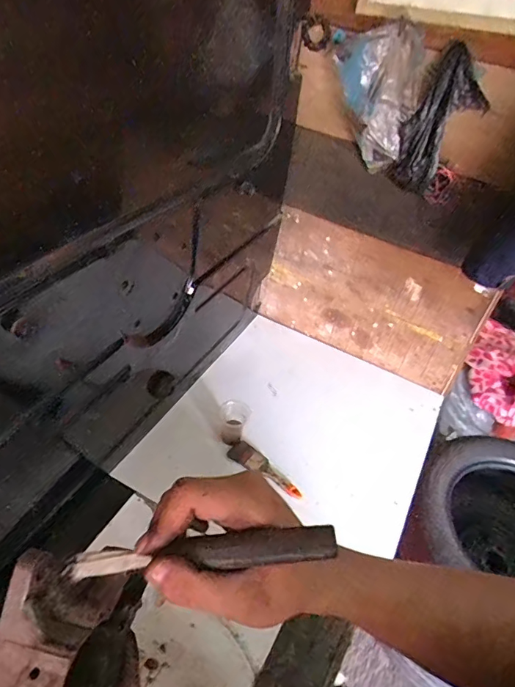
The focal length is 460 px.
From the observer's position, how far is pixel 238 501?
0.871 ft

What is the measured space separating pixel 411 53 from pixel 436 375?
0.712 m

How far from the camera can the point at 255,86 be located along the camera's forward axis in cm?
96.4

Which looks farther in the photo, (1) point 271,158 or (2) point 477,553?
(2) point 477,553

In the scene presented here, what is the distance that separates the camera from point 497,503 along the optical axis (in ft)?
4.214

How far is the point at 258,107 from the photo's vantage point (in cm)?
100.0

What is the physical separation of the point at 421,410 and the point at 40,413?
2.854 ft

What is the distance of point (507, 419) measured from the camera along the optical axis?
183.8 centimetres

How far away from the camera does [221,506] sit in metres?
0.261

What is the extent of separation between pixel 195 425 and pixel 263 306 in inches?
16.60

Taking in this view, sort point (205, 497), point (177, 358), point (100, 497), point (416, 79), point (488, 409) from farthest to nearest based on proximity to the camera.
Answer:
point (488, 409) → point (177, 358) → point (100, 497) → point (416, 79) → point (205, 497)

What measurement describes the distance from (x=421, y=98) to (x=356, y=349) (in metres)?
0.620

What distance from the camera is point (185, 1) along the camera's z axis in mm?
925

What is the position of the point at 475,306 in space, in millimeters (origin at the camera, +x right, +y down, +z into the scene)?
(480, -81, 1022)

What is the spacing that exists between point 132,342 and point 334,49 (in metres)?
0.668

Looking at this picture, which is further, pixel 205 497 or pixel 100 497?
pixel 100 497

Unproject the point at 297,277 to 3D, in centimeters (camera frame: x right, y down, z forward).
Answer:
(10.5, -17.3, 121.4)

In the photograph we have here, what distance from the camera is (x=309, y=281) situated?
1204mm

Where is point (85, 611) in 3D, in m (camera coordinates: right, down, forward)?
(-0.104, 0.162, 0.279)

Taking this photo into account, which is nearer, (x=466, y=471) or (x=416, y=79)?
(x=416, y=79)

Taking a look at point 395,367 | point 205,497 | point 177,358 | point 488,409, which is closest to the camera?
point 205,497

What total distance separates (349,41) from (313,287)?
544 mm

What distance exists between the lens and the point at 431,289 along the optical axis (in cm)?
104.2
